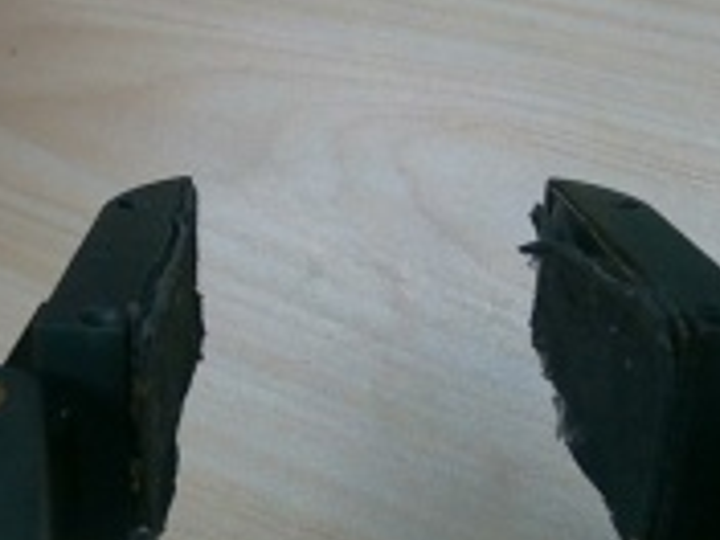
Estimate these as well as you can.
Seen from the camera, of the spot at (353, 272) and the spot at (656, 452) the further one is the spot at (353, 272).
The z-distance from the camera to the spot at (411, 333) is 15.6 centimeters.
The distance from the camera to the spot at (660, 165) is 16.6 centimeters.
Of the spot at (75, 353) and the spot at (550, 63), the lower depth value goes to the spot at (75, 353).
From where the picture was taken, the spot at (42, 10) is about 19.6 centimeters away.
